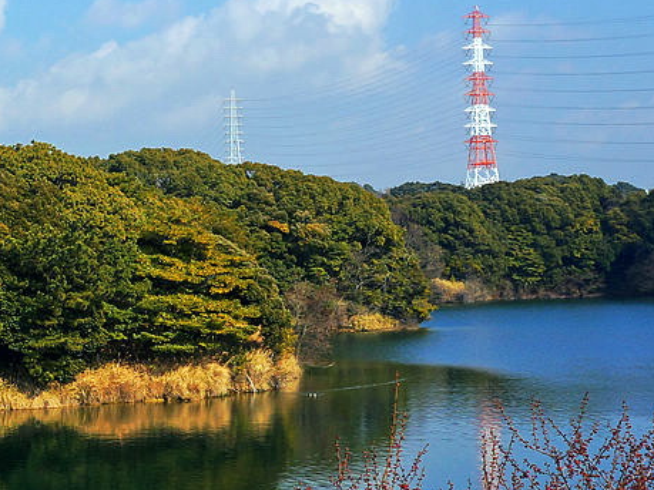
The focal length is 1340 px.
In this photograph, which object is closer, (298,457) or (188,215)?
(298,457)

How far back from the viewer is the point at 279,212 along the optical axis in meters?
65.8

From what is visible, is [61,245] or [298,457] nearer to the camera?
[298,457]

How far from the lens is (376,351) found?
57.2 meters

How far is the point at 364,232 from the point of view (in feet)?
229

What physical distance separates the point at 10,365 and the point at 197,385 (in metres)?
6.05

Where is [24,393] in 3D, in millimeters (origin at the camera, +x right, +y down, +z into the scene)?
(-9111, 4486, 39538)

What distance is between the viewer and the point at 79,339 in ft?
128

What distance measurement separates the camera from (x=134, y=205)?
46893mm

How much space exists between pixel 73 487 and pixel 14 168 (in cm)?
2531

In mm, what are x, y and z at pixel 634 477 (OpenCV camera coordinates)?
(1632, 1253, 7362)

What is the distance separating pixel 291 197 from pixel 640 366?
24.0 m

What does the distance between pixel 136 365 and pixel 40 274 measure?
4.78m

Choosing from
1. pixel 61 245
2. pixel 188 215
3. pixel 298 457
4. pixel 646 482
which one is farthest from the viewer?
pixel 188 215

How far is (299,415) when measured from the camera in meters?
37.7

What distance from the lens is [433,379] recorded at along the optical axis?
45946mm

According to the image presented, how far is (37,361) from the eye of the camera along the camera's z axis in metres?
39.1

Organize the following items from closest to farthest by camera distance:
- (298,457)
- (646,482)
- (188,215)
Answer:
(646,482) < (298,457) < (188,215)

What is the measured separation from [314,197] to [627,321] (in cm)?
1737

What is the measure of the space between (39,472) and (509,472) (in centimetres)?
1039

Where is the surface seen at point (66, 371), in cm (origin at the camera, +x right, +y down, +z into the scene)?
(-780, 377, 3939)

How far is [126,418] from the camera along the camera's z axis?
3760 centimetres
